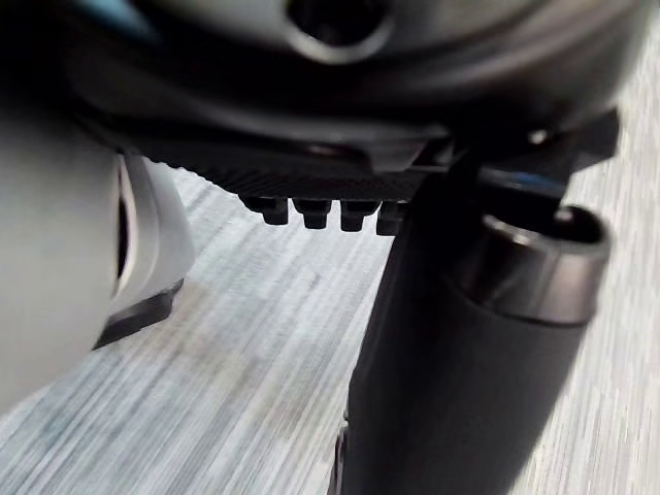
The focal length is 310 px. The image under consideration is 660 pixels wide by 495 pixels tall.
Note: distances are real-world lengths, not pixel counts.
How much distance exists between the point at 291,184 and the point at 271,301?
0.53 m

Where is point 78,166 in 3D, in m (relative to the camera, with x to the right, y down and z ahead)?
(-0.082, -0.031, 0.096)

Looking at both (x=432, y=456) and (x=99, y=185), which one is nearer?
(x=432, y=456)

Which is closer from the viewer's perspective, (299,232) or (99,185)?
(99,185)

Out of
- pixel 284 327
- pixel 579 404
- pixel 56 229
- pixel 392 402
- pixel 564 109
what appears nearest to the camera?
pixel 564 109

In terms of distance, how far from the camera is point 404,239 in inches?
2.69

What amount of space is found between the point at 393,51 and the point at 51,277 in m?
0.12

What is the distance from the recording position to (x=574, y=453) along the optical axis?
68.6 centimetres

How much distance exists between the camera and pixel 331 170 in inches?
2.45

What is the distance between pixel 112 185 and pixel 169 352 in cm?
45.4

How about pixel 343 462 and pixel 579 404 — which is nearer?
pixel 343 462

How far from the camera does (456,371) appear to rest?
0.06m

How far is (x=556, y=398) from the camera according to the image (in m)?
0.06

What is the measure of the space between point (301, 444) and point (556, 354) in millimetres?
630

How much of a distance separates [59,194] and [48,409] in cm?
49.9

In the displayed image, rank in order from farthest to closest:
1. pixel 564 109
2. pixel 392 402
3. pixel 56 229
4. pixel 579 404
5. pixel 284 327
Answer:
1. pixel 579 404
2. pixel 284 327
3. pixel 56 229
4. pixel 392 402
5. pixel 564 109

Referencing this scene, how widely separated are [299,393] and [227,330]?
18.6 centimetres

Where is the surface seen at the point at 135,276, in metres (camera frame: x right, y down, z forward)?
(-0.102, 0.006, 0.152)

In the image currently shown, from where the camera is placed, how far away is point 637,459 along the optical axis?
0.72 meters

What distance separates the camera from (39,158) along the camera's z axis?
0.08 metres

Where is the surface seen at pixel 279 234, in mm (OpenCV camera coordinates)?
(-122, -58, 601)

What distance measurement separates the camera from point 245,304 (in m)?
0.56

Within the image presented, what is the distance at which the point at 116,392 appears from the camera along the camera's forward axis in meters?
0.45
